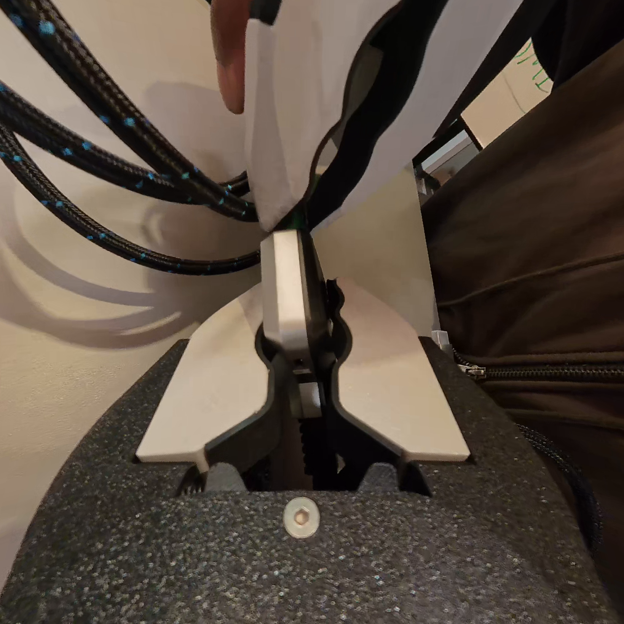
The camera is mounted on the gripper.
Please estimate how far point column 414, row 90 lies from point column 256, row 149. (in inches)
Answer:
2.0 in.
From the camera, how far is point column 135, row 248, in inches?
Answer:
4.4 in.
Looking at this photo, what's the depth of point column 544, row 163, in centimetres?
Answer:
23.0 cm.
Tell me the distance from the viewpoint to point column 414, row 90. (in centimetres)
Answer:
9.1 cm.
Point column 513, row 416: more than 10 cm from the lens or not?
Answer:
Yes.
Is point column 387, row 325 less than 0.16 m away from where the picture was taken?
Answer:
Yes.
